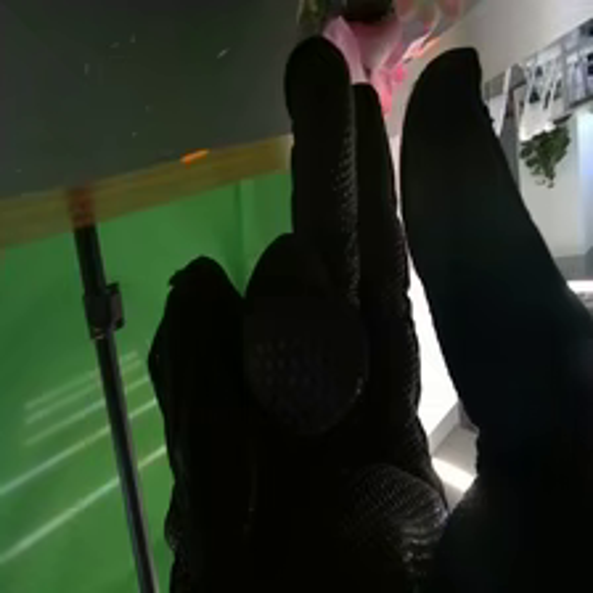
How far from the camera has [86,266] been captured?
0.332m

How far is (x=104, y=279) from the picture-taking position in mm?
342

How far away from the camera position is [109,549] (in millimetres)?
1073

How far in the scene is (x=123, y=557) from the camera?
3.615ft

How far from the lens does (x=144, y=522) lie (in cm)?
35.8

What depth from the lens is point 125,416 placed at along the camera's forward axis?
0.350 m

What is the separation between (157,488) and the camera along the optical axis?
1.130 m

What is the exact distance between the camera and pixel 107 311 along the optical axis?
33.6 centimetres
